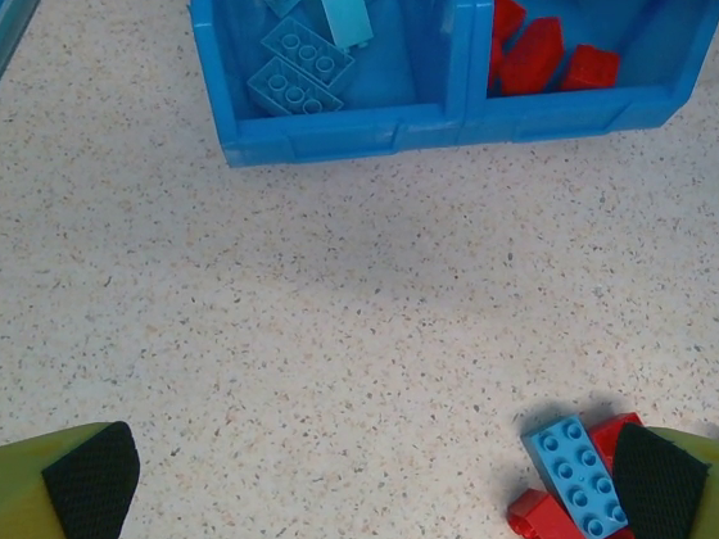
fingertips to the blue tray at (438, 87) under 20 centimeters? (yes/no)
No
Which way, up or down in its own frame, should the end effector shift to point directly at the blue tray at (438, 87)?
Up
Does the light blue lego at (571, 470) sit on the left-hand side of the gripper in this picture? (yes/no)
No
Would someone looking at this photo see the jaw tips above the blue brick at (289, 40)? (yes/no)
No
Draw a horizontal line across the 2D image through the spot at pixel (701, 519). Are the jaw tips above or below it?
Above
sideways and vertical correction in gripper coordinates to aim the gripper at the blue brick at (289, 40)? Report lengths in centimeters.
6.5 centimeters to the left / 5.5 centimeters up
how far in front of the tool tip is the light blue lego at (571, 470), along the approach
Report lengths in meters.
0.132 meters
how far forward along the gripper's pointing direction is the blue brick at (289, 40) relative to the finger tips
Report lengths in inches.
13.1 inches
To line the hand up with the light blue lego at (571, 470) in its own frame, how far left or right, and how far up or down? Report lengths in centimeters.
11.1 centimeters to the right / 15.6 centimeters down
